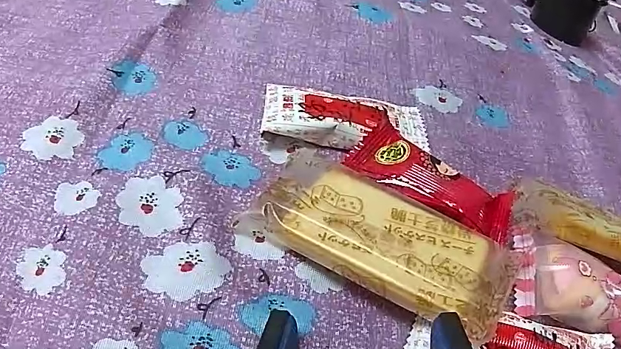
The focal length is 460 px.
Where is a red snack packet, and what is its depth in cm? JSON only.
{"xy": [391, 160], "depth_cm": 17.2}
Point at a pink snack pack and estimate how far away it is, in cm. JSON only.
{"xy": [563, 283], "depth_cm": 14.9}
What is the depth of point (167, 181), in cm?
15.1
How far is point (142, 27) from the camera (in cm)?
20.3
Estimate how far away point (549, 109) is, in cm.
26.1
